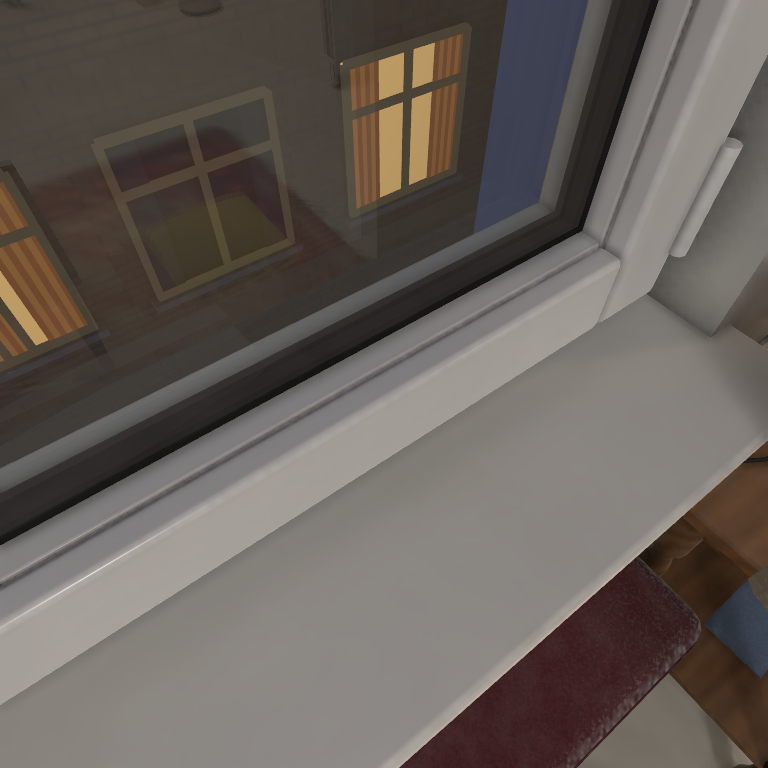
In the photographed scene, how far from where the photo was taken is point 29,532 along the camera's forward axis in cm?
24.8

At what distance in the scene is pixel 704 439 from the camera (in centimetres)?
39.3

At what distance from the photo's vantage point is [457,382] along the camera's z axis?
0.33 meters

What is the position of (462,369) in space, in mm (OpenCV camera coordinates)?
(44, -8, 319)

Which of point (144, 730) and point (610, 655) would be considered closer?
point (144, 730)

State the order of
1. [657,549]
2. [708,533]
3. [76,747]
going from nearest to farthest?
1. [76,747]
2. [708,533]
3. [657,549]

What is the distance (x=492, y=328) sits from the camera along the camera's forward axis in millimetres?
321

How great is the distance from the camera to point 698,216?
365 millimetres

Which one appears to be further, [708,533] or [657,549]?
[657,549]

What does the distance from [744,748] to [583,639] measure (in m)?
0.50

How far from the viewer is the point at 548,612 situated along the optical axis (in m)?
0.32

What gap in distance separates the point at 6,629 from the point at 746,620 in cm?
127.4

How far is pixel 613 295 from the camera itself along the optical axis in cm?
38.5

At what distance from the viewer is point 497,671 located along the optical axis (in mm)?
305

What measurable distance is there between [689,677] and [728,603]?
177 mm

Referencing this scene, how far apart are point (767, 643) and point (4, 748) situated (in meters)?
1.25

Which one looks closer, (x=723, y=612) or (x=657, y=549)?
(x=657, y=549)

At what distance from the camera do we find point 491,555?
34.3cm

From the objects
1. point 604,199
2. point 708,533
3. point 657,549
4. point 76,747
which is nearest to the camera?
point 76,747

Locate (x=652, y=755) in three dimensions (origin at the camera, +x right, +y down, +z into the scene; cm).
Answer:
(52.2, 72.2, 110.2)

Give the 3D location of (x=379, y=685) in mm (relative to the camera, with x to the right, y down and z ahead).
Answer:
(-2, 160, 300)

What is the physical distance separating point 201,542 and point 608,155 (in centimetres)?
30.9

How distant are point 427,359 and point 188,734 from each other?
0.23m
